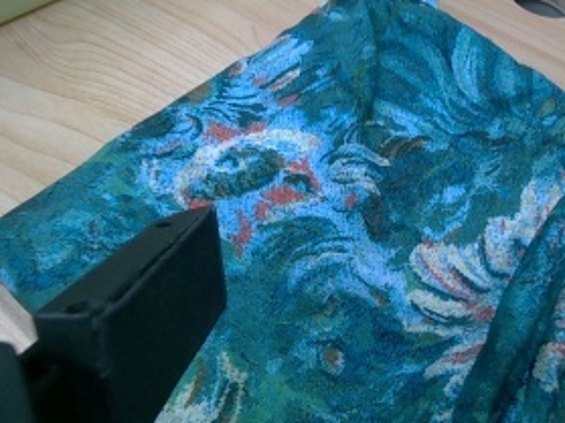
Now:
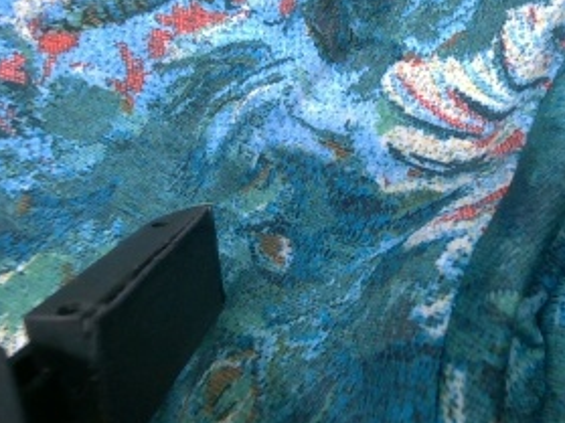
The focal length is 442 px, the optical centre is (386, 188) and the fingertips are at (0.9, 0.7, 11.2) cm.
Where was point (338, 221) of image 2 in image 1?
[377, 345]
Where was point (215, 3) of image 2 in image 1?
[299, 185]
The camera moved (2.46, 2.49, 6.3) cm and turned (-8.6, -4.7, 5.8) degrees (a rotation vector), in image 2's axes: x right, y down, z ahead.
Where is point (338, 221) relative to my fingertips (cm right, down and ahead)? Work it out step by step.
In image 1: (377, 345)
Lens distortion: small
With the camera's turn undone = (377, 345) rotated by (8.6, 4.7, -5.8) degrees = (425, 272)
Disparity in x = 425 - 338 = 87 px
Pixels from centre = 425 - 386 = 39 px
Depth = (focal length * move right - pixels from centre * move ahead) / disparity = (442 * 2.46 - 39 * 6.3) / 87 = (1087.32 - 245.7) / 87 = 841.62 / 87 = 9.7 cm
Right of the camera = (x - centre x) * depth / focal length = (338 - 386) * 9.7 / 442 = -1.1 cm
Down from the camera = (y - centre y) * depth / focal length = (221 - 188) * 9.7 / 442 = 0.7 cm
Offset = (right, down, depth) - fingertips = (-1.1, 0.7, 9.7) - (0.9, 0.7, 11.2) = (-2.0, 0.0, -1.5) cm
Would the fingertips close on that exact spot? yes
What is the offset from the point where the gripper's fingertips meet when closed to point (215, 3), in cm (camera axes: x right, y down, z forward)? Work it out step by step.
In image 1: (299, 185)
Lens distortion: small
With the camera's turn undone = (299, 185) rotated by (8.6, 4.7, -5.8) degrees = (332, 126)
Disparity in y = 126 - 3 = 123 px
Pixels from centre = 126 - 188 = -62 px
Depth = (focal length * move down - pixels from centre * move ahead) / disparity = (442 * 2.49 - (-62) * 6.3) / 123 = (1100.58 - (-390.6)) / 123 = 1491.18 / 123 = 12.1 cm
Right of the camera = (x - centre x) * depth / focal length = (215 - 386) * 12.1 / 442 = -4.7 cm
Down from the camera = (y - centre y) * depth / focal length = (3 - 188) * 12.1 / 442 = -5.1 cm
Offset = (right, down, depth) - fingertips = (-4.7, -5.1, 12.1) - (0.9, 0.7, 11.2) = (-5.6, -5.8, 0.9) cm
Would the fingertips close on that exact spot? no
